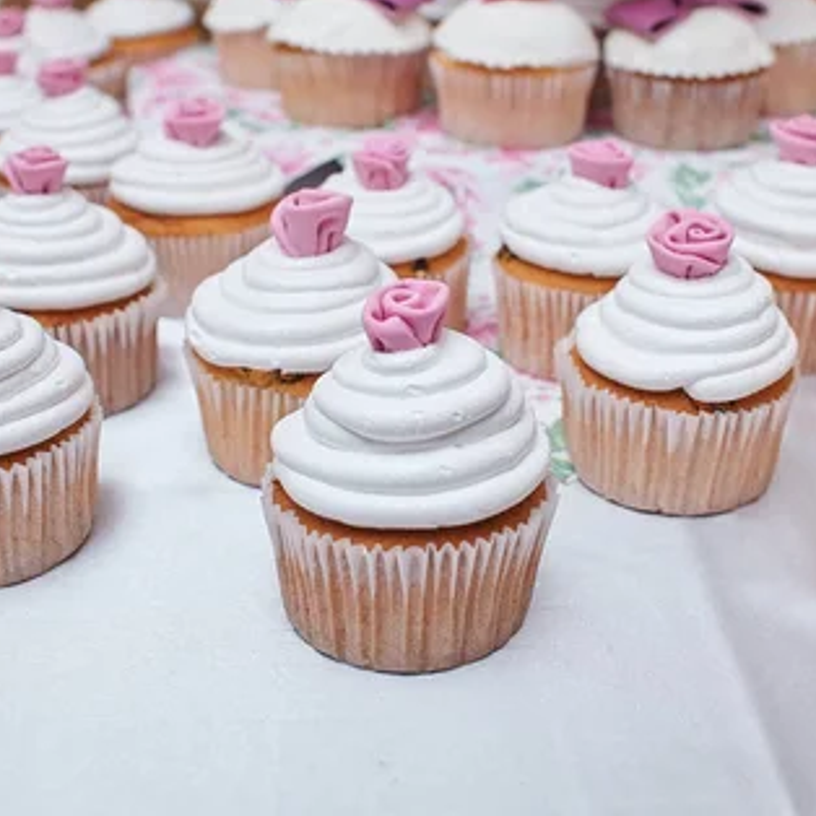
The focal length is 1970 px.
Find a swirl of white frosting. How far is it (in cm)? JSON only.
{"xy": [411, 440], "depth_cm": 46.4}
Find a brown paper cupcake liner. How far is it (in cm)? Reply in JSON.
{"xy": [406, 591], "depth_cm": 47.1}
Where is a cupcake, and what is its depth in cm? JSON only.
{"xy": [409, 495], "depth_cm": 46.4}
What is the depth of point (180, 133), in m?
0.646
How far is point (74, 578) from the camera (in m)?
0.515
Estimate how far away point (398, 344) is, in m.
0.472
